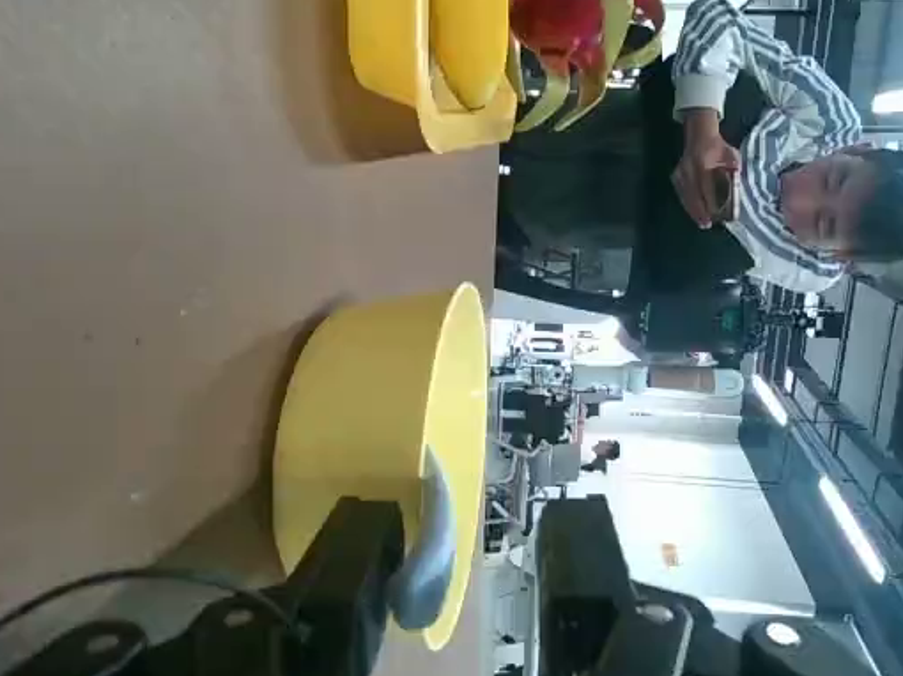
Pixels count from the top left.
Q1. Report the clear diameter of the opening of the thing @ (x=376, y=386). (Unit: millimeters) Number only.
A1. 111

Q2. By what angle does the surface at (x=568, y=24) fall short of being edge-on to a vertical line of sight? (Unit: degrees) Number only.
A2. 22

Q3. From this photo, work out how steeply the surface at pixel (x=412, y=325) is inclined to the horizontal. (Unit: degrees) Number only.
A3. 73

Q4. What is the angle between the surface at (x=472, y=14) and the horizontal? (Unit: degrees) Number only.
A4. 76

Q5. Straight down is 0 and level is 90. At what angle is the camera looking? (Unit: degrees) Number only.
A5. 80

